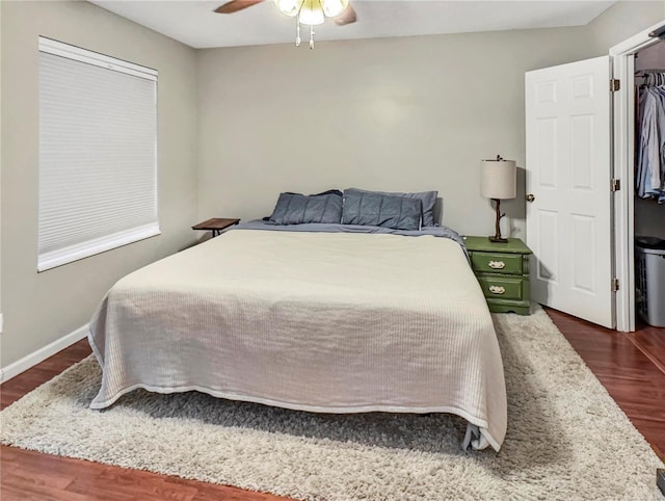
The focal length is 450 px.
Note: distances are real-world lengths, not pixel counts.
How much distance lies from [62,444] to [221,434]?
0.68 meters

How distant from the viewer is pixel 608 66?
128 inches

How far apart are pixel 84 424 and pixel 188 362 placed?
546 millimetres

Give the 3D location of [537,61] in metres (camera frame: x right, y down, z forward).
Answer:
(1.82, -1.67, 4.03)

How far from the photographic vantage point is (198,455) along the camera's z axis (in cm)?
193

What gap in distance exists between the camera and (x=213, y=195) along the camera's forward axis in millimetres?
4836

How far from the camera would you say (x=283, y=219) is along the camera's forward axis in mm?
4184

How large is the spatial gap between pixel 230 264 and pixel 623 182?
2.83 metres

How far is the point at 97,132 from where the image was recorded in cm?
336

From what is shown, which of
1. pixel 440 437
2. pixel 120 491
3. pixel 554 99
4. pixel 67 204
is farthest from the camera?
pixel 554 99

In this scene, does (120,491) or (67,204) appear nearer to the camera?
(120,491)

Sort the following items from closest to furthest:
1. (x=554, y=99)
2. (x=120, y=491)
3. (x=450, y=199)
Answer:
(x=120, y=491) < (x=554, y=99) < (x=450, y=199)

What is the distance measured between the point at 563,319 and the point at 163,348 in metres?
3.01

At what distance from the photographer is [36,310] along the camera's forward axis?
112 inches

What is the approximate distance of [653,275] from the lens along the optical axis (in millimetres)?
3439

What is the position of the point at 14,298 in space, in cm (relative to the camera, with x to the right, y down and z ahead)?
(-187, 28, 266)

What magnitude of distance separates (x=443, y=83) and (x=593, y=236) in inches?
74.5

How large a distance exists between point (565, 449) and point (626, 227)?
204 centimetres

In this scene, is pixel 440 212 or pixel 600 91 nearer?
pixel 600 91

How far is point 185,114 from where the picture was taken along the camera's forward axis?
179 inches

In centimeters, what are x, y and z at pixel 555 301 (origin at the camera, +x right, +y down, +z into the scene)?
(187, 43, 382)

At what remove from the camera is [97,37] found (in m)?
3.27

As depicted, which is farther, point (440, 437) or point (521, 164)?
point (521, 164)
